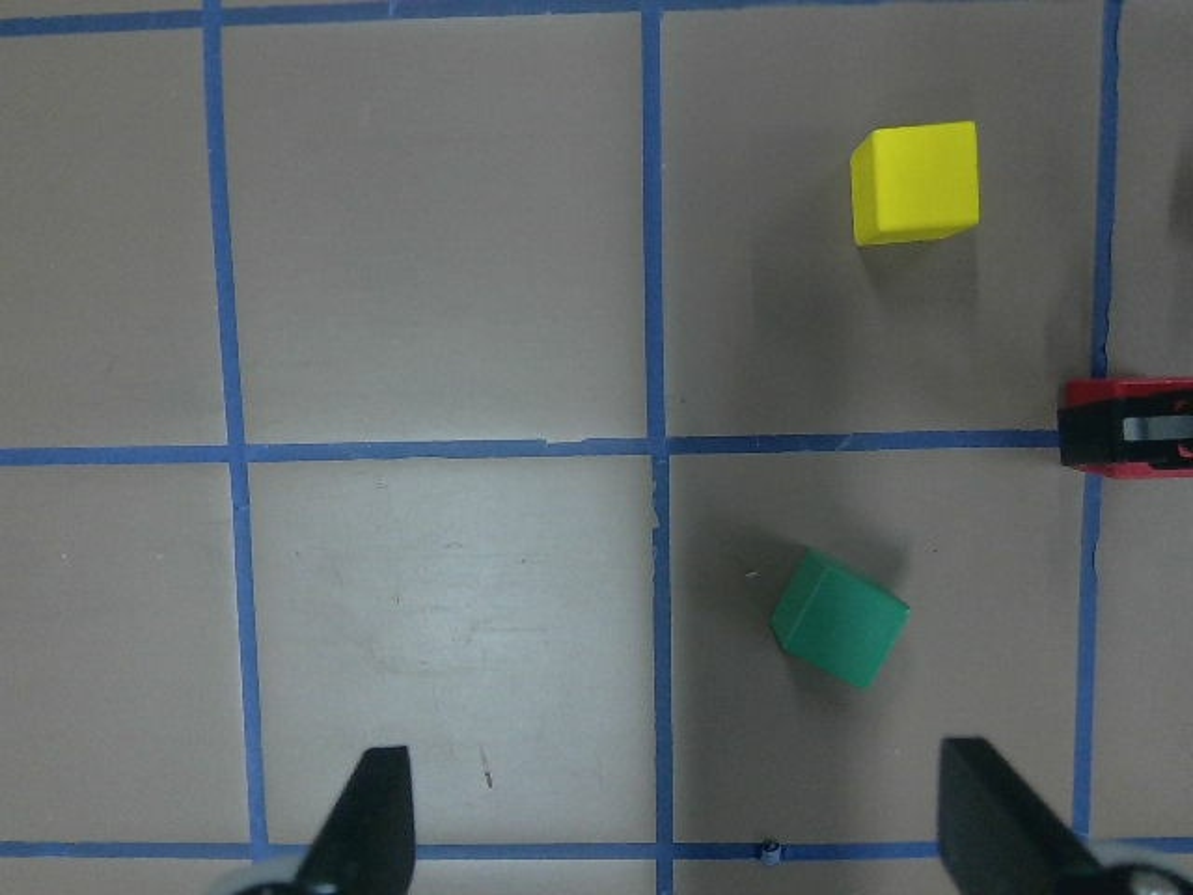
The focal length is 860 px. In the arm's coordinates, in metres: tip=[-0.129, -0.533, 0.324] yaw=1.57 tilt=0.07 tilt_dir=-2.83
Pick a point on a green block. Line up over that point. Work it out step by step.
Green block: pixel (834, 619)
Spot straight below the gripper: (641, 526)
Offset right in the image ≈ 0.095 m
Offset up in the image ≈ -0.042 m
Image right, in the arm's axes = (cos(yaw), sin(yaw)) = (cos(1.57), sin(1.57)) = (0.001, 1.000)
Image up, in the arm's axes = (-sin(yaw), cos(yaw)) = (-1.000, 0.001)
Move = offset right × image right + offset up × image up = 0.095 × (0.001, 1.000) + (-0.042) × (-1.000, 0.001) = (0.042, 0.095) m
New position = tip + move = (-0.129, -0.533) + (0.042, 0.095) = (-0.087, -0.438) m
Length of the move = √(0.042² + 0.095²) = 0.104 m
Lined up before the move (within 0.02 m)? 0.104 ≥ 0.02, so no
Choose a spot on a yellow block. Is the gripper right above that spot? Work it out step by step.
Yellow block: pixel (914, 172)
Spot straight below the gripper: (641, 526)
Offset right in the image ≈ 0.134 m
Offset up in the image ≈ 0.176 m
Image right, in the arm's axes = (cos(yaw), sin(yaw)) = (cos(1.57), sin(1.57)) = (0.001, 1.000)
Image up, in the arm's axes = (-sin(yaw), cos(yaw)) = (-1.000, 0.001)
Move = offset right × image right + offset up × image up = 0.134 × (0.001, 1.000) + 0.176 × (-1.000, 0.001) = (-0.176, 0.134) m
New position = tip + move = (-0.129, -0.533) + (-0.176, 0.134) = (-0.305, -0.399) m
Length of the move = √((-0.176)² + 0.134²) = 0.221 m
Lined up (within 0.02 m)? 0.221 ≥ 0.02, so no
